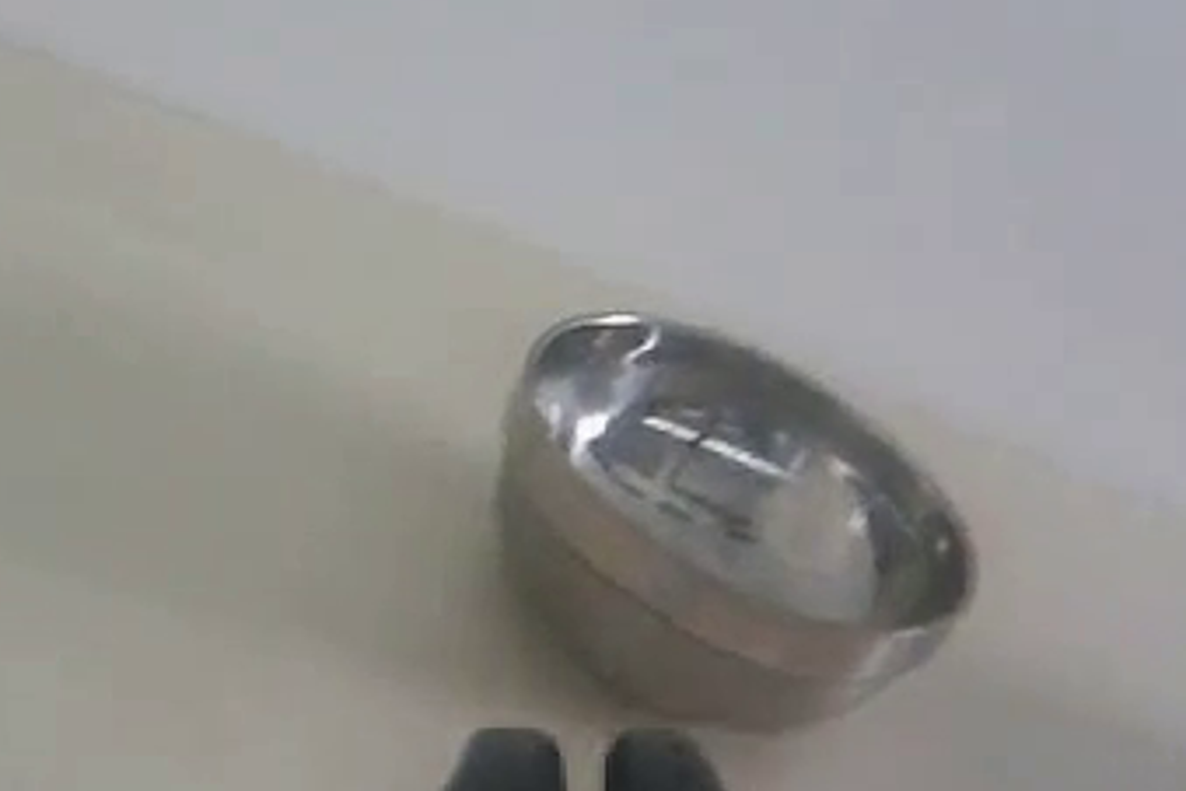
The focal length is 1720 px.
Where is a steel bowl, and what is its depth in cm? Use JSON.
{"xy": [799, 530], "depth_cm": 50.3}
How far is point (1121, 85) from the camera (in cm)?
64.7
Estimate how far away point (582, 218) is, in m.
0.686
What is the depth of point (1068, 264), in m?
0.694
